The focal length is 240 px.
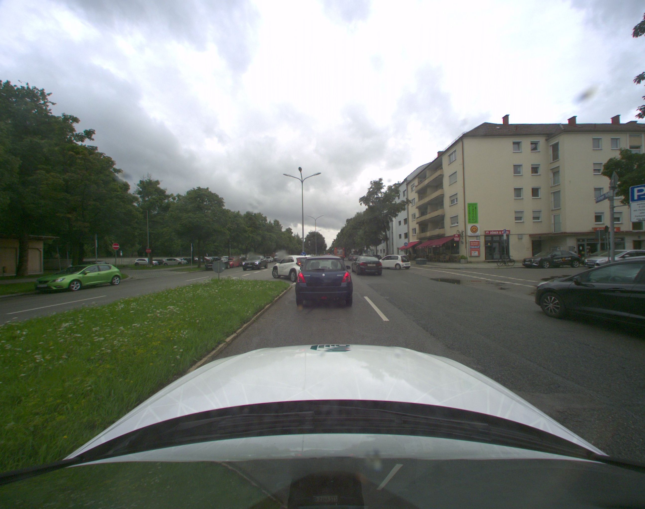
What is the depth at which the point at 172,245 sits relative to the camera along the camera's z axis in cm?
6948

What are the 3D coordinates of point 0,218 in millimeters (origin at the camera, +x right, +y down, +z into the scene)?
(-21100, -2234, 15580)

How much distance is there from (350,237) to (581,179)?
42.4 meters

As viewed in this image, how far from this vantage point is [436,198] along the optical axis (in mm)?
34892

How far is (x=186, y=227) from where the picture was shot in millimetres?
30907

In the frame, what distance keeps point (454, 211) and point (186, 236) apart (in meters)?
34.7

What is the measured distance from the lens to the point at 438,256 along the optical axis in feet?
105

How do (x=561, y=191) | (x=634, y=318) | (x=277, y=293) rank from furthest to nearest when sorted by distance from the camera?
(x=561, y=191) > (x=277, y=293) > (x=634, y=318)

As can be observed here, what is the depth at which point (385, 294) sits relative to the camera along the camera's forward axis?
8.99m

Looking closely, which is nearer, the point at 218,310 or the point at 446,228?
the point at 218,310

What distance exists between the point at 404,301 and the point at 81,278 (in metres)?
17.4

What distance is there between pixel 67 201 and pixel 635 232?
169ft

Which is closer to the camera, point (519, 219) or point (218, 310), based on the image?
point (218, 310)

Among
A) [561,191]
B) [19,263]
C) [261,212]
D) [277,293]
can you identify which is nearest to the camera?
[277,293]

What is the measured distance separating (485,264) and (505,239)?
526 centimetres

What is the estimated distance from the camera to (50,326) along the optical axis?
4513mm

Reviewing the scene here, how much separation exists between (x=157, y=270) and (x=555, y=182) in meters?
49.6

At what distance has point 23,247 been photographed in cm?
2346

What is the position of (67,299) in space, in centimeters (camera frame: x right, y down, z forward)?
(-1111, 195, 1035)

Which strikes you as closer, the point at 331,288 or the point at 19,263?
the point at 331,288

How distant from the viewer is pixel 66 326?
4.58m

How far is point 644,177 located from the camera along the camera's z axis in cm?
1153

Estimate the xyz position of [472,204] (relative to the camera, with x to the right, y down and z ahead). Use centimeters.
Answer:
(1699, -560, 2819)
